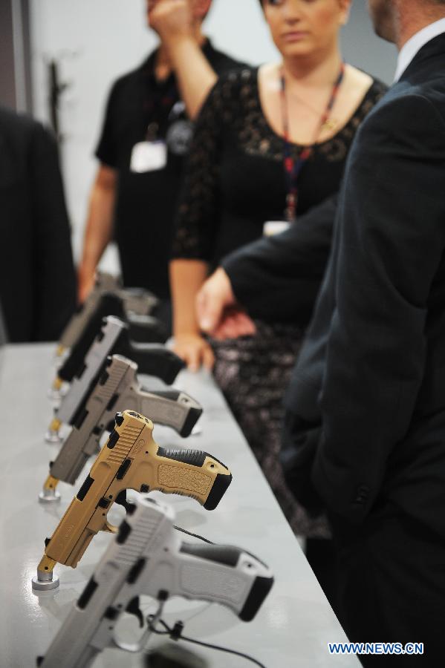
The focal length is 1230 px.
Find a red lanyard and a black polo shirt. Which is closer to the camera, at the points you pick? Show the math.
Red lanyard: at (306, 150), depth ≈ 215.1 cm
Black polo shirt: at (154, 186), depth ≈ 283.8 cm
Compare the depths: 215.1 < 283.8
Closer to the camera: red lanyard
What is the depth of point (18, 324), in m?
2.908
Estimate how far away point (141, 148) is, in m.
2.786
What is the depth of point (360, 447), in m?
1.688
